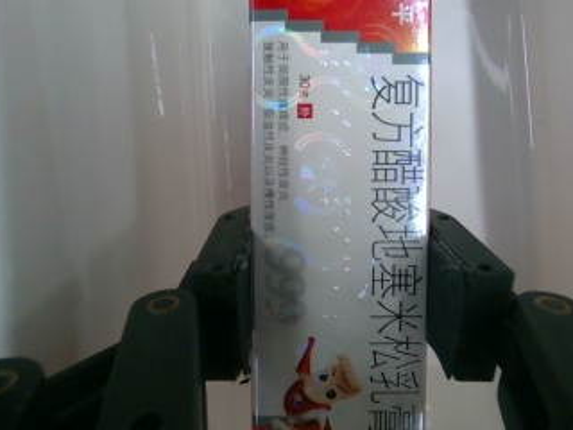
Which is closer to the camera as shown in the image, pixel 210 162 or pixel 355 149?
pixel 355 149

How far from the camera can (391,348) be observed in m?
0.09

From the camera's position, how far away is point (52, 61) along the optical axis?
18.7 cm

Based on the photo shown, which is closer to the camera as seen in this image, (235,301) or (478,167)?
(235,301)

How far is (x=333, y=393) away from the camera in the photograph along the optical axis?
8.5 centimetres

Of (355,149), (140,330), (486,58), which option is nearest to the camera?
(140,330)

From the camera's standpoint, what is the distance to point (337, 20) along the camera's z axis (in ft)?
0.28

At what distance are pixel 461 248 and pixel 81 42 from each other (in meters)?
0.19

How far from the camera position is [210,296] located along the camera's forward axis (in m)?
0.07

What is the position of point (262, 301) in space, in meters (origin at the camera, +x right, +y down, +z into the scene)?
(-0.005, 0.019, 0.087)

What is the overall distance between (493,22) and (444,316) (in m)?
0.17

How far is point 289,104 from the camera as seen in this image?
0.281ft

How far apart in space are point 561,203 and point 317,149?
15.9cm

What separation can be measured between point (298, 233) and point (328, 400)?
3.7 cm

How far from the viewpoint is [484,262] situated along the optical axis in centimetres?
7.3

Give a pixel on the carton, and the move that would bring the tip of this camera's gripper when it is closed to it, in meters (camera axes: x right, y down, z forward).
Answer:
[342, 180], offset (0.000, -0.014, -0.026)

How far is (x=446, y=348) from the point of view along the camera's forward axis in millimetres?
77

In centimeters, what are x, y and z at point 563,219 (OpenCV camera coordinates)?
(13.4, 0.2, 18.3)
